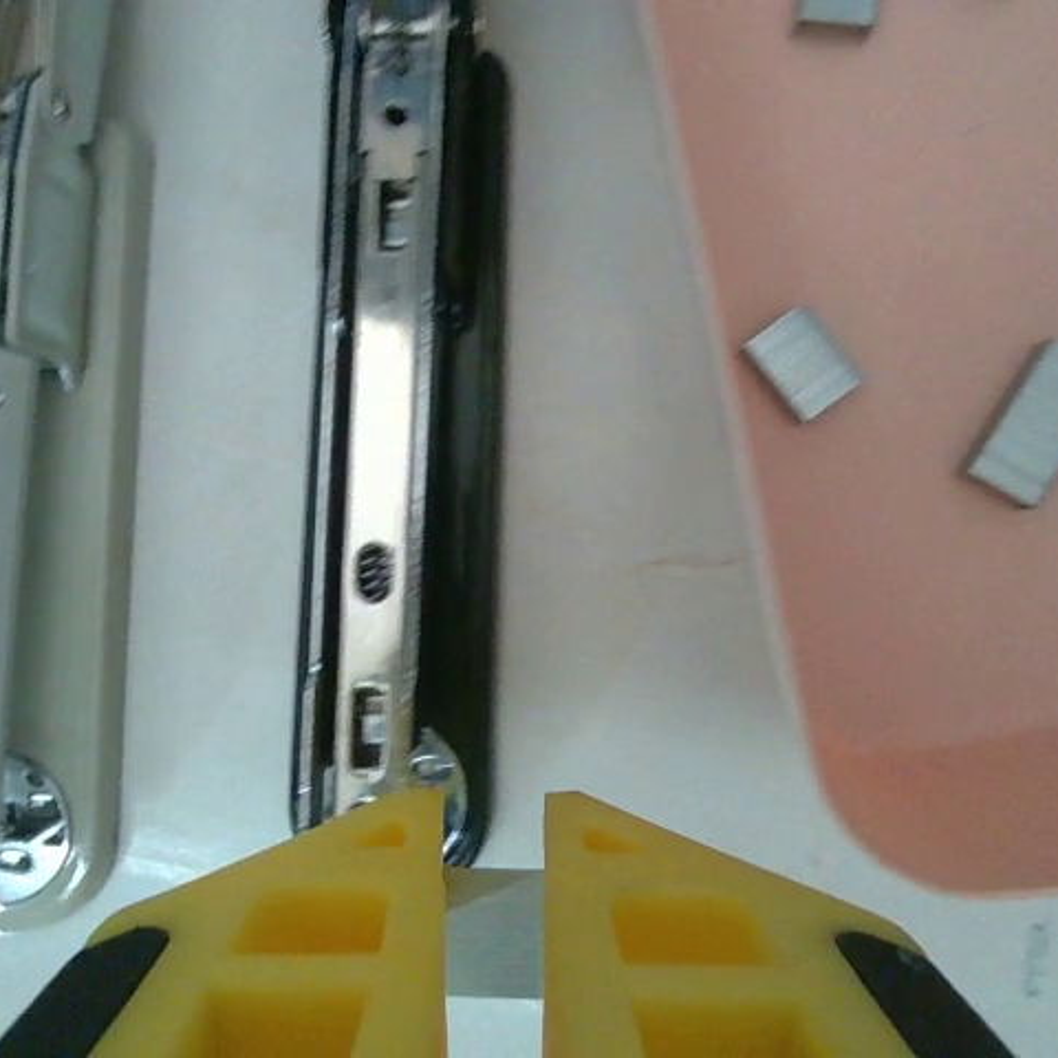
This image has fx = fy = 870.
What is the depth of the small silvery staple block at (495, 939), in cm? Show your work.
Actual span ≈ 1.5 cm
Edge pixels: (495, 869), (495, 997)
Span in pixels = 997 − 869 = 128 px
Distance = focal length × actual span ÷ span in pixels = 870 × 1.5 ÷ 128 = 10.2 cm
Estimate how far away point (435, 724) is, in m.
0.146
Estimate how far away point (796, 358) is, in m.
0.149
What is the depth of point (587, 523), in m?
0.157
